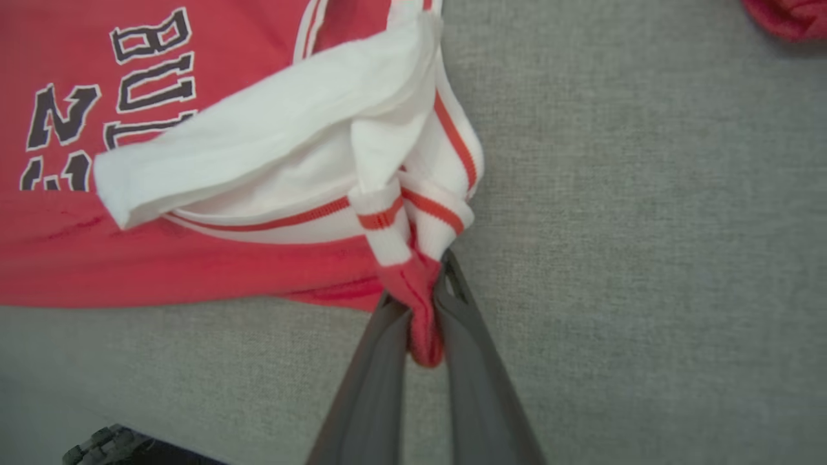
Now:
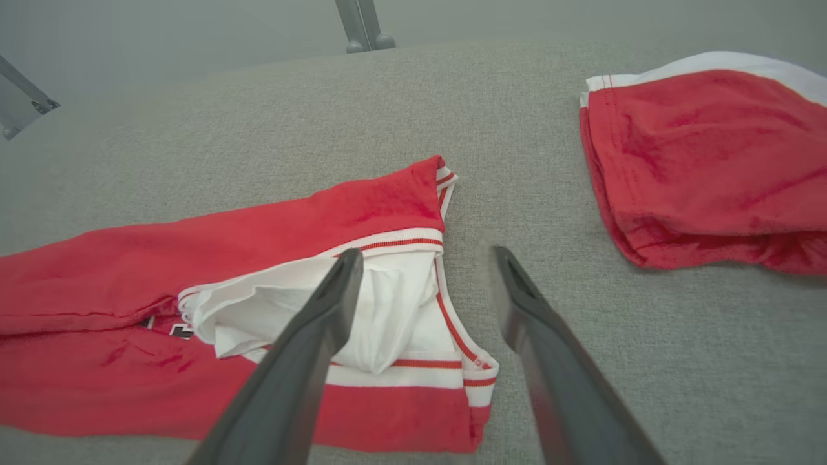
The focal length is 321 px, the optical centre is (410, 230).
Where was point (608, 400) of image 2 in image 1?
on the gripper
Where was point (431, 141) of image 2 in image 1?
out of view
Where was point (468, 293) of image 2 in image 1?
[494, 105]
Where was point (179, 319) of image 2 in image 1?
hidden
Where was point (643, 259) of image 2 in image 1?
[804, 25]
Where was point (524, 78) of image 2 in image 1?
out of view
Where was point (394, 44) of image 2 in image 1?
out of view
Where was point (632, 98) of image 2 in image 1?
out of view
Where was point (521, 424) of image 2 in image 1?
[569, 288]
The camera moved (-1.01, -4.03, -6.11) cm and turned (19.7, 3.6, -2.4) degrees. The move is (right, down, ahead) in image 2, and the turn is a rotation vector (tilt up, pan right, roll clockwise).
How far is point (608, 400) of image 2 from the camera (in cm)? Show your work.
In image 1: it moves with the camera, so can't triangulate
Depth: about 5.9 cm
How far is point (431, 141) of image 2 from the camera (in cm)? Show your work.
In image 1: out of view, so can't triangulate
Depth: about 26.4 cm
